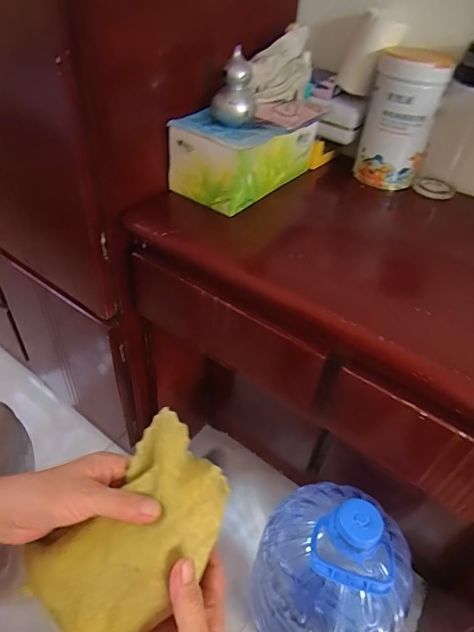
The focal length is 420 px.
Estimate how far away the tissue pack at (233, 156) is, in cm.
67.3
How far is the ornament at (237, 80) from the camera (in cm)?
59.8
